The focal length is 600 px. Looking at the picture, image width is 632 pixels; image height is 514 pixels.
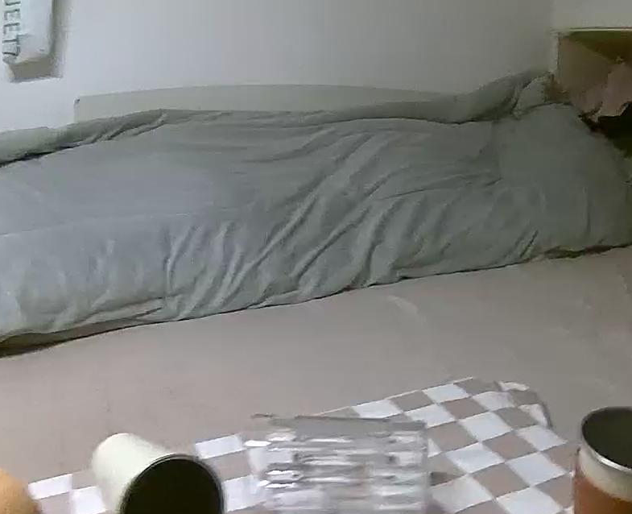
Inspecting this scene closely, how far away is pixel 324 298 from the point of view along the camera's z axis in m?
1.153

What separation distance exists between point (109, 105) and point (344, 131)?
55.7cm

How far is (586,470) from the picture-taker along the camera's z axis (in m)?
0.332

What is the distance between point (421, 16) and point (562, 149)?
21.07 inches

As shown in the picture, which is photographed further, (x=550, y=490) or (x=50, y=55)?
(x=50, y=55)

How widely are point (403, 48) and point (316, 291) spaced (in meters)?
0.812

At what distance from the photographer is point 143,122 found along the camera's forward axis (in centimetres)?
132.6

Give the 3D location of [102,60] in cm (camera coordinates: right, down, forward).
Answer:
(-50.7, -47.7, 131.3)

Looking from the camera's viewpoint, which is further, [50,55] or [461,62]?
[461,62]

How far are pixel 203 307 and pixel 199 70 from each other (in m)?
0.641

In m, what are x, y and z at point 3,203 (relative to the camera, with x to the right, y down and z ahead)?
(-0.592, -0.129, 1.039)

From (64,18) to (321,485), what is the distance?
127.0 cm

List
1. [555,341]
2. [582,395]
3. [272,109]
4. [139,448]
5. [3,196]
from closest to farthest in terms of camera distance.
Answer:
[139,448]
[582,395]
[555,341]
[3,196]
[272,109]

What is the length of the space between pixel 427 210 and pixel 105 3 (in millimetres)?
899

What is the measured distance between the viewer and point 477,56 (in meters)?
1.678

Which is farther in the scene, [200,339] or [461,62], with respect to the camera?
[461,62]

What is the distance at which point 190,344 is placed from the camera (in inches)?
37.82

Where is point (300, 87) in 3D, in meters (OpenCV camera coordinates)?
(-0.049, -0.437, 1.514)

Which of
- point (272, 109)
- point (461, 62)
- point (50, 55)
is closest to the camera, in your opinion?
point (50, 55)

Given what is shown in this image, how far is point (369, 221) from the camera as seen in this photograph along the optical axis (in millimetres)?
1247

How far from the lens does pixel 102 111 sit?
132.5cm

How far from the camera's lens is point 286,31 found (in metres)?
1.465

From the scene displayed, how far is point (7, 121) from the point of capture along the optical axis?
1.252 metres
